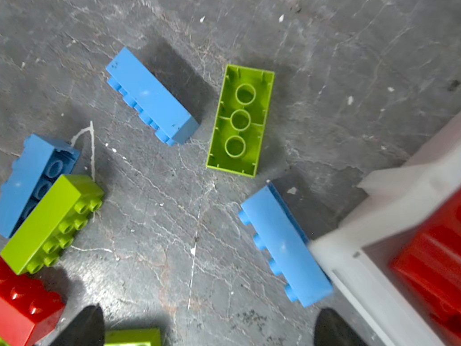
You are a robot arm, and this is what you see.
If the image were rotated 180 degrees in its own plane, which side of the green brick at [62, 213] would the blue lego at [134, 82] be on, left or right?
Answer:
left
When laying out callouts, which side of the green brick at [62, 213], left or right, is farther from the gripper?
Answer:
left
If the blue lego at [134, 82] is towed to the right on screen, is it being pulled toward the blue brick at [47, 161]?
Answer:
no
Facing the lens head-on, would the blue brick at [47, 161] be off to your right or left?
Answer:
right
